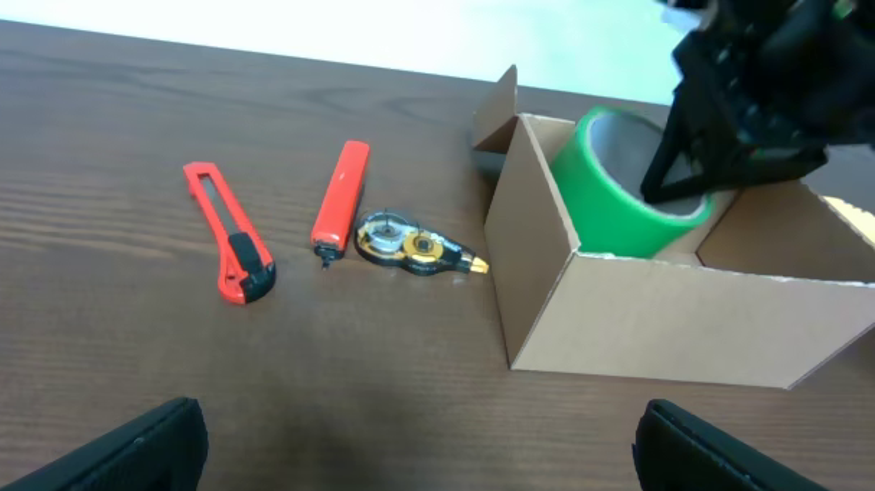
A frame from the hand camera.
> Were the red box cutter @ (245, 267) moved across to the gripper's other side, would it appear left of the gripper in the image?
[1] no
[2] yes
[1] no
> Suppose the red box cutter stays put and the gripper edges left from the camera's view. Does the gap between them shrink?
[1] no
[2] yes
[2] yes
